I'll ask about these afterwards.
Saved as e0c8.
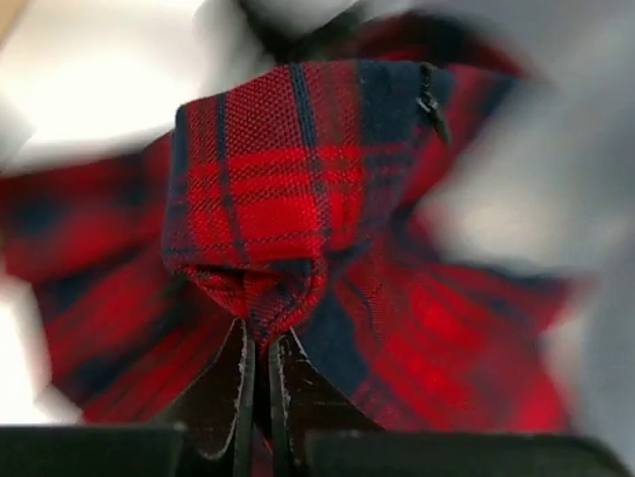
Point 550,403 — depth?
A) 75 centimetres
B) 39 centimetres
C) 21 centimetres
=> B)
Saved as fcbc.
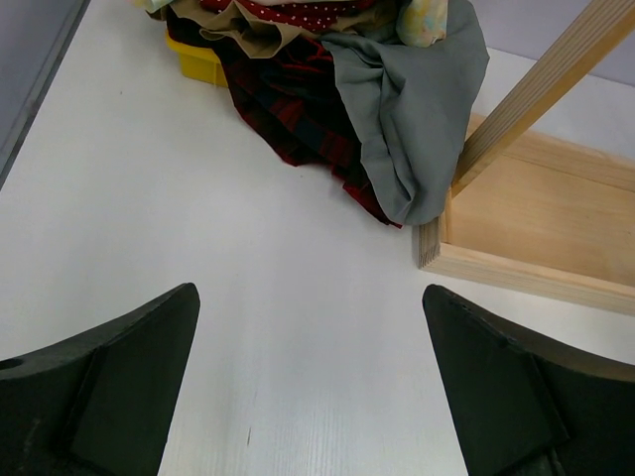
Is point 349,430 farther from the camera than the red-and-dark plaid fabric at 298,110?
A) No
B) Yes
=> A)
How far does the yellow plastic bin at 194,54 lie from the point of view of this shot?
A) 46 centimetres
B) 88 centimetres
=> A)
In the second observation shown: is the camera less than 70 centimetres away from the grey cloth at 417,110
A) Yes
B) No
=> A)
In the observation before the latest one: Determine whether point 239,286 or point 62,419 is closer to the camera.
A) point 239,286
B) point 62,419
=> A)
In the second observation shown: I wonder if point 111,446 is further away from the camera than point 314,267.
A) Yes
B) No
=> B)
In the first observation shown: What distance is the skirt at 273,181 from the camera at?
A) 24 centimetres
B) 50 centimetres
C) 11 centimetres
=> C)
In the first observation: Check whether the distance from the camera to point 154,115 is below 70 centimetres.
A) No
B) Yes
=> B)
